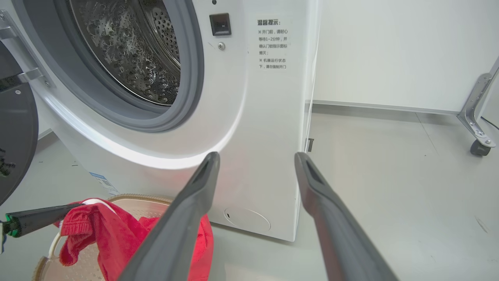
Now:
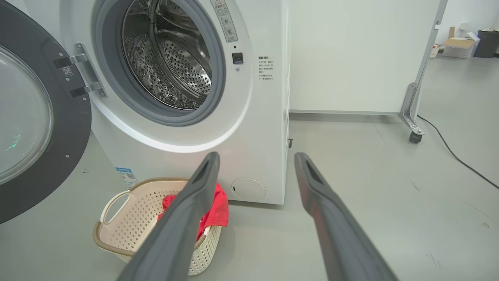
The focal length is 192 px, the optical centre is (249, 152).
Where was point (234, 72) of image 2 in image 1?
[216, 53]
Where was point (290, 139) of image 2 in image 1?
[310, 139]
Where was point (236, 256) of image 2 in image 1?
out of view
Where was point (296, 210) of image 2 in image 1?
[308, 247]
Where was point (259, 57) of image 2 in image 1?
[259, 22]
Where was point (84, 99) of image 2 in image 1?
[18, 93]
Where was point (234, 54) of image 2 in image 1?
[213, 18]
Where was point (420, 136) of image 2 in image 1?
[488, 148]
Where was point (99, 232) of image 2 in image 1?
[42, 274]
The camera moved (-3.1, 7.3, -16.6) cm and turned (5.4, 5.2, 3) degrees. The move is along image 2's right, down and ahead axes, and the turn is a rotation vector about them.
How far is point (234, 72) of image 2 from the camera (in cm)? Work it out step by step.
Same point in image 1: (216, 53)
Lens distortion: small
With the camera's turn undone = (216, 53) rotated by (-5.4, -5.2, -3) degrees = (195, 75)
Parallax in x = 195 - 234 = -39 px
Pixels from centre = 195 - 249 = -54 px
Depth = (focal length * move right - pixels from centre * move ahead) / parallax = (192 * (-3.1) - (-54) * (-16.6)) / (-39) = (-595.2 - 896.4) / (-39) = -1491.6 / (-39) = 38.2 cm
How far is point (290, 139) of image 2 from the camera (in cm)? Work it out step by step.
Same point in image 1: (310, 139)
Lens distortion: small
With the camera's turn undone = (310, 139) rotated by (-5.4, -5.2, -3) degrees = (291, 155)
Parallax in y = 155 - 139 = 16 px
Pixels from centre = 155 - 152 = 3 px
Depth = (focal length * move down - pixels from centre * move ahead) / parallax = (192 * 7.3 - 3 * (-16.6)) / 16 = (1401.6 - (-49.8)) / 16 = 1451.4 / 16 = 90.7 cm
